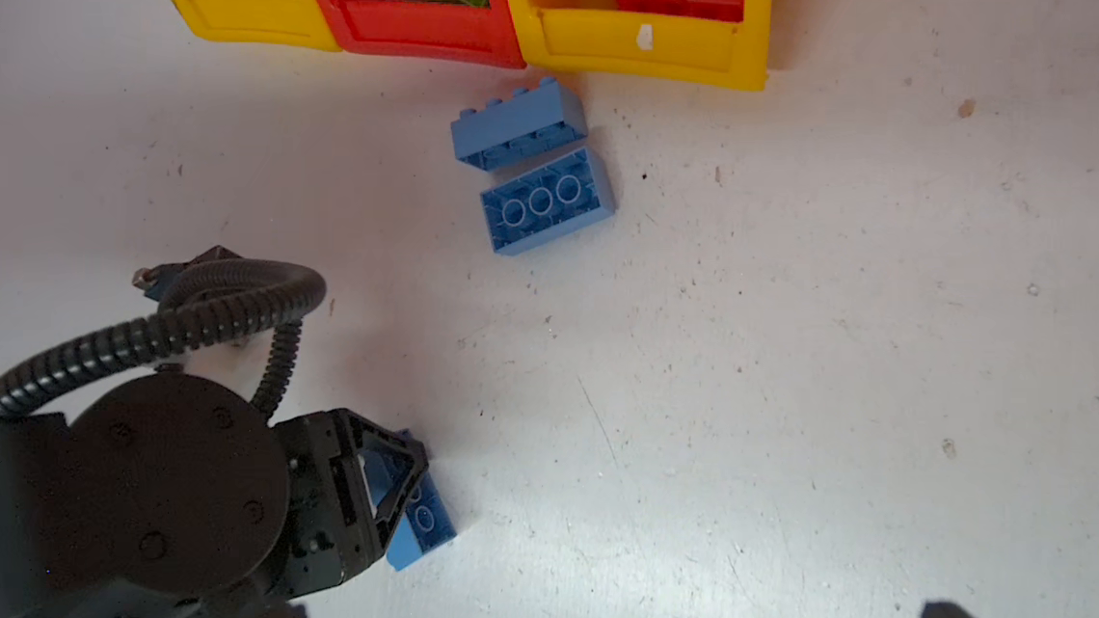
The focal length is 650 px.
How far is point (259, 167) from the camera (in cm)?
42.7
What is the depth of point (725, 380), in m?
0.312
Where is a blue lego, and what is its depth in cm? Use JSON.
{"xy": [527, 124], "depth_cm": 32.2}
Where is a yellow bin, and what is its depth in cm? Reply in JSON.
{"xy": [573, 28], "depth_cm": 30.1}
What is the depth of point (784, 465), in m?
0.300
